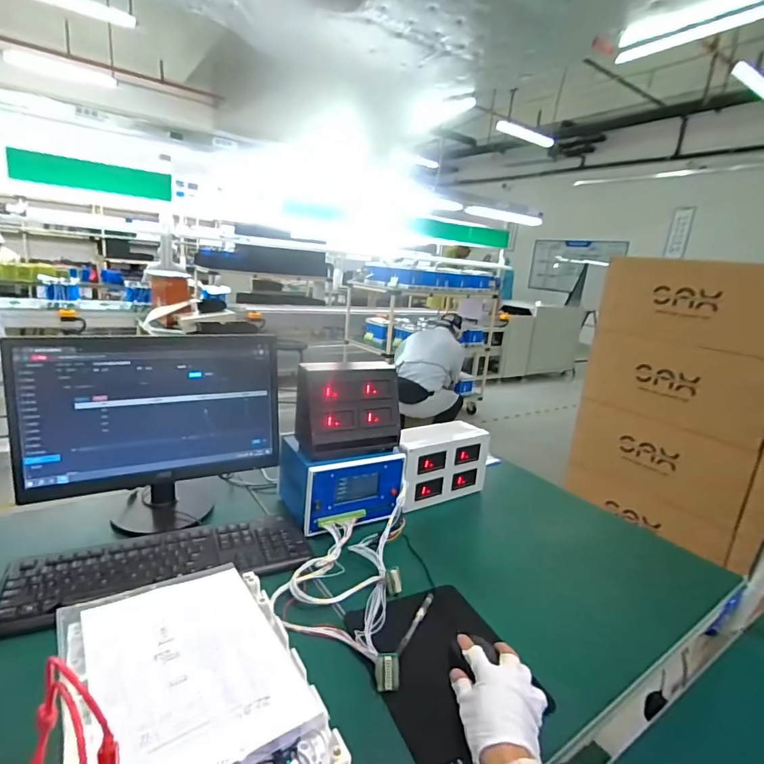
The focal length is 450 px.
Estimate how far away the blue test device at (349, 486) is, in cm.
94.5
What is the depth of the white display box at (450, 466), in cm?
104.7
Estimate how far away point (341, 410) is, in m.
0.855
